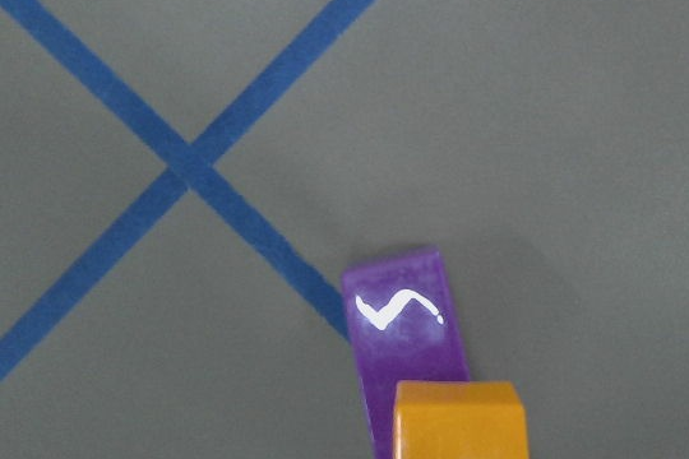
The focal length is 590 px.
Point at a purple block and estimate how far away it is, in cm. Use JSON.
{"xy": [408, 330], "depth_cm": 17.2}
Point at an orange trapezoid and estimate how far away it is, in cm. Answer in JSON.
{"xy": [459, 451], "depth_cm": 13.6}
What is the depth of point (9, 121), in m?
0.19
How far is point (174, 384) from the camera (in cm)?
19.7
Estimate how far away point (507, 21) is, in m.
0.19
